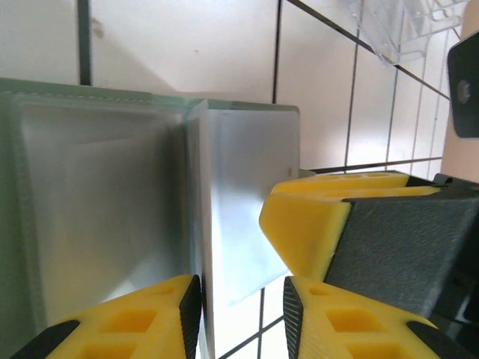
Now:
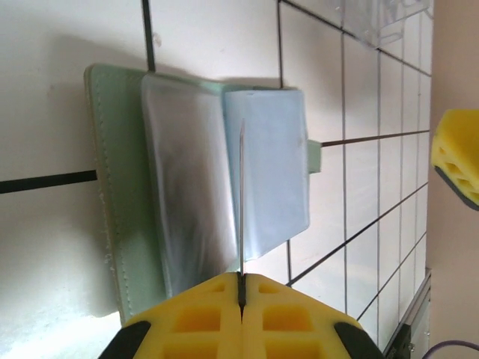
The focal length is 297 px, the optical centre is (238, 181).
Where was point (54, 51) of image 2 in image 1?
out of view
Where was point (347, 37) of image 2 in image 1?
[362, 49]
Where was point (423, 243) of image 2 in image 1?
hidden
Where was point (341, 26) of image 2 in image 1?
[356, 36]
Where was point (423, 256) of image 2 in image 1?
hidden
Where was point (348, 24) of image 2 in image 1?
[364, 34]
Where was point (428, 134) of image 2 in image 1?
[440, 161]
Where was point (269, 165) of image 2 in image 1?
[242, 200]
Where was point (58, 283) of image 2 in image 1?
out of view
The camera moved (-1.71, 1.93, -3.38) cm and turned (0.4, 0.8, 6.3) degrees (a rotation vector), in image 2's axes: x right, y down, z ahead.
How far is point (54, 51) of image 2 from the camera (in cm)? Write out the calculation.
Same point in image 1: out of view, so can't triangulate
Depth ≈ 10.1 cm
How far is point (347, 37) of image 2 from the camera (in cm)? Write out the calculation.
Same point in image 1: (362, 49)
Lens distortion: small
With the camera's turn undone = (362, 49) rotated by (-0.4, -0.8, -6.3) degrees = (342, 40)
Parallax in x = 342 - 347 = -5 px, too small to triangulate
Depth ≈ 27.3 cm
